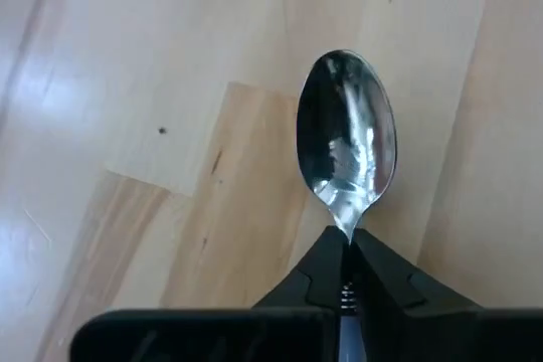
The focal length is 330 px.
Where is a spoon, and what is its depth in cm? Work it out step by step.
Position in the image: (346, 132)
Edges: (297, 146), (395, 146)
Size in the image = 395 − 297 = 98 px
Actual size ≈ 3.3 cm
Depth = focal length × actual size / size in the image = 330 × 3.3 / 98 = 11.1 cm
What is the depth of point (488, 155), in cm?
11.4
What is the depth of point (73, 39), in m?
0.142
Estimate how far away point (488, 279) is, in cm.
11.0
